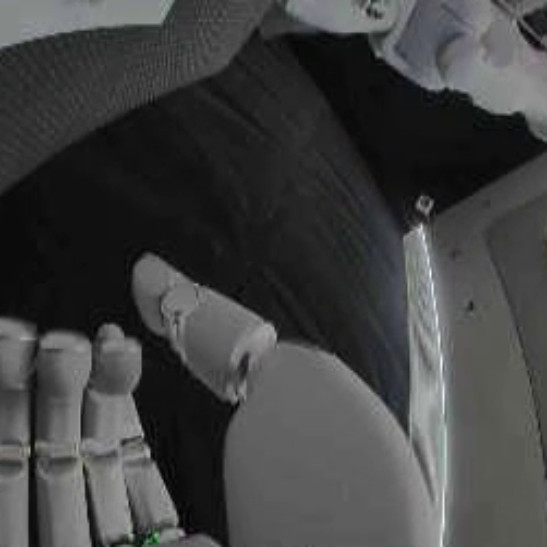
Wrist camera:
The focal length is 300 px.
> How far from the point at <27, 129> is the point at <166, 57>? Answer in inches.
Approx. 9.6 in
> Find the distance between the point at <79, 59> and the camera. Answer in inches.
Approx. 8.5 in
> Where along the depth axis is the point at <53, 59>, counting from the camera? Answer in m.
Approx. 0.182 m
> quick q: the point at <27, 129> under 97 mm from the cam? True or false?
False
